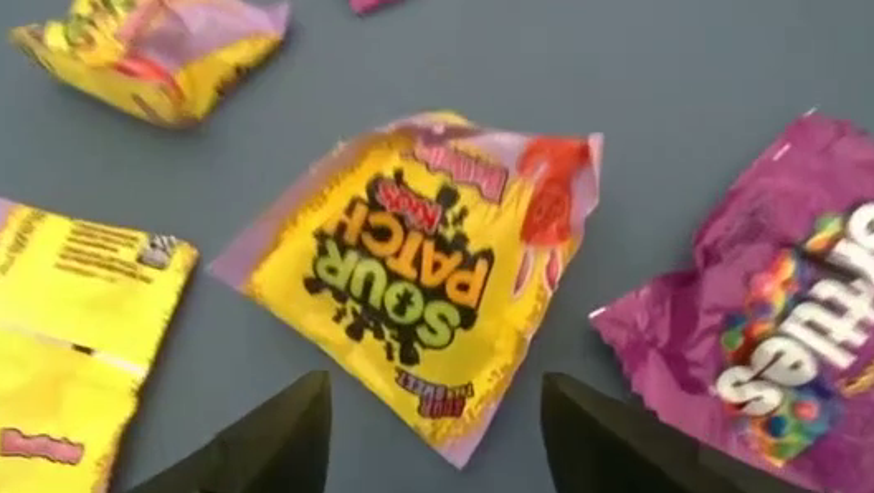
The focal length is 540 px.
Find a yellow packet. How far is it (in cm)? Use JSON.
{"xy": [413, 283], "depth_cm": 11.3}
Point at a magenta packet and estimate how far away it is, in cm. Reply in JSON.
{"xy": [785, 331], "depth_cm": 10.7}
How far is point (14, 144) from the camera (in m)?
0.182
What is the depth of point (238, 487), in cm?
6.1
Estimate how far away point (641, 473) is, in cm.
7.2
